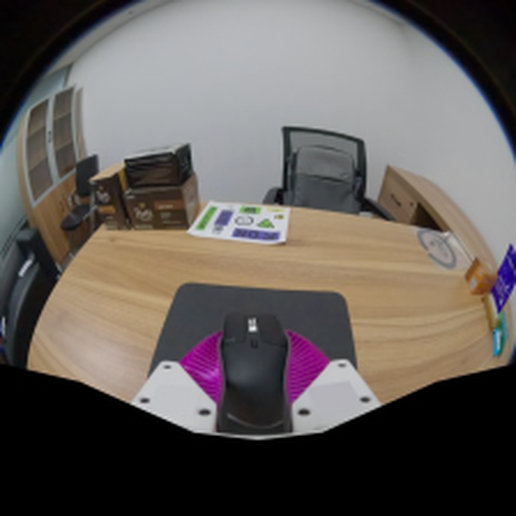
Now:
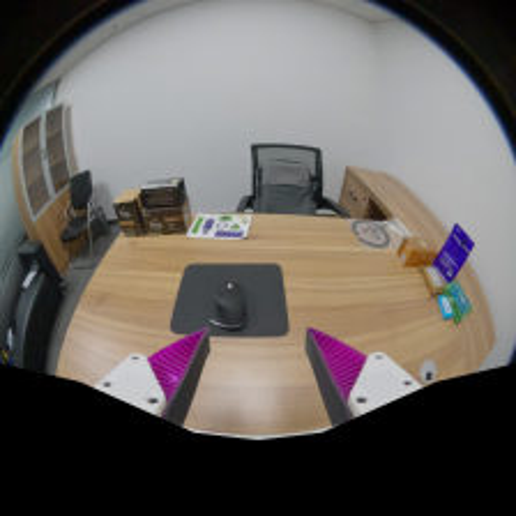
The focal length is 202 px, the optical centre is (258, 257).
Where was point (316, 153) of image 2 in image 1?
[358, 144]
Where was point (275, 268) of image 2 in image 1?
[337, 301]
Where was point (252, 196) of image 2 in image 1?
[281, 189]
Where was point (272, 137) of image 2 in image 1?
[303, 127]
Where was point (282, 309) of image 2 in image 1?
hidden
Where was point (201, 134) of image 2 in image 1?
[222, 119]
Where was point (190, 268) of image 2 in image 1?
[186, 290]
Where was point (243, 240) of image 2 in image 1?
[278, 246]
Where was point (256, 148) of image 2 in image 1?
[289, 131]
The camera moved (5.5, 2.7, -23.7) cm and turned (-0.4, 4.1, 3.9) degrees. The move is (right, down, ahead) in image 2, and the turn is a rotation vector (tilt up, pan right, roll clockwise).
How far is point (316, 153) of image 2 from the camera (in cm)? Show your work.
Same point in image 1: (358, 144)
Lens distortion: too large to triangulate
Estimated depth: about 105.4 cm
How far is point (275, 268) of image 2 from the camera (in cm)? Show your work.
Same point in image 1: (337, 301)
Lens distortion: too large to triangulate
Estimated depth: about 52.7 cm
